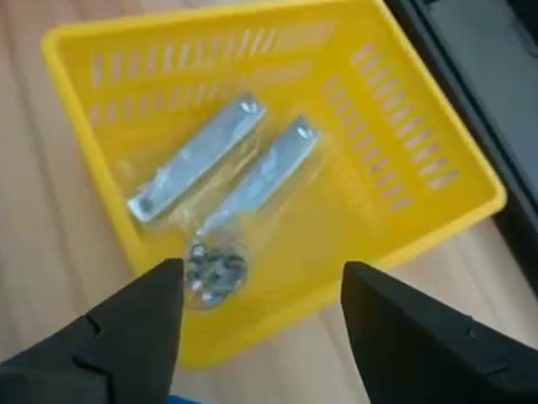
Operator: What's the range from the camera to the yellow basket seen at <262, 166>?
(A) 20.6 cm
(B) 14.5 cm
Robot: A
